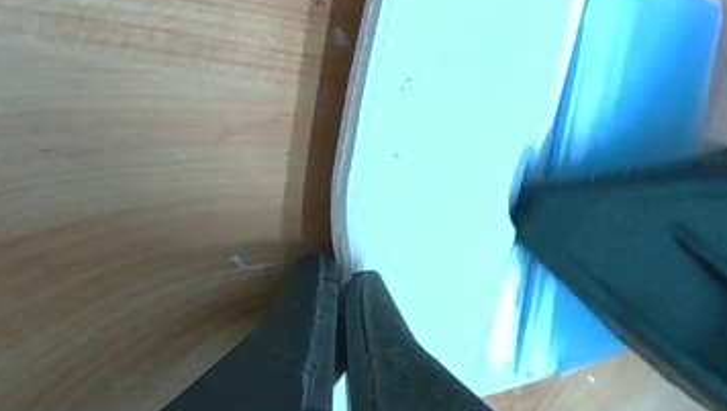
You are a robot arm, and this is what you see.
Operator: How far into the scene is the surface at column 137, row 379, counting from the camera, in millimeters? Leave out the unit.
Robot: 129
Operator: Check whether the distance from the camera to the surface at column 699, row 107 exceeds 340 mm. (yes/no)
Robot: no
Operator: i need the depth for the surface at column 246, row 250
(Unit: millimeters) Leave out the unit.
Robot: 138
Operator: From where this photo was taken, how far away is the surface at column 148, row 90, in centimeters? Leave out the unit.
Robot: 11.8
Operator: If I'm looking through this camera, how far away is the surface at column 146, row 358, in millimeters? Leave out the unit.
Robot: 129
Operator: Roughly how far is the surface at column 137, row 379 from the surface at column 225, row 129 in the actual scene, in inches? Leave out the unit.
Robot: 1.5
